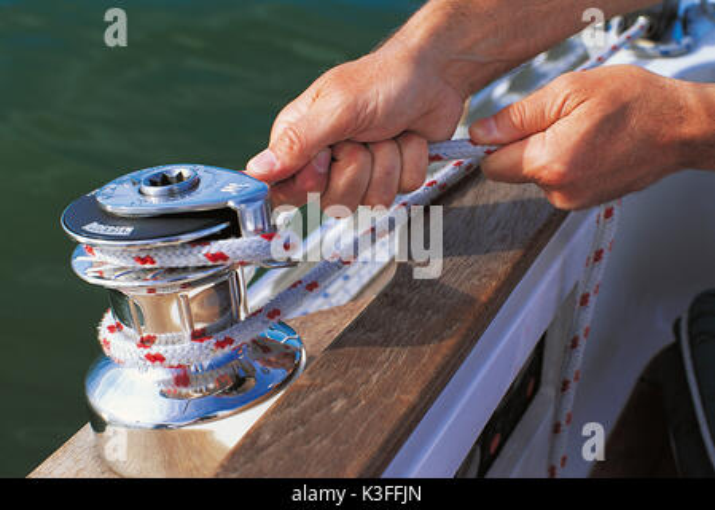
From end to end, how long is the chrome winch? (Unit: centimetres)
Approximately 17.0 cm.

I want to know how far the chrome winch is from the camera. (Unit: centimetres)
Approximately 66.6 cm.

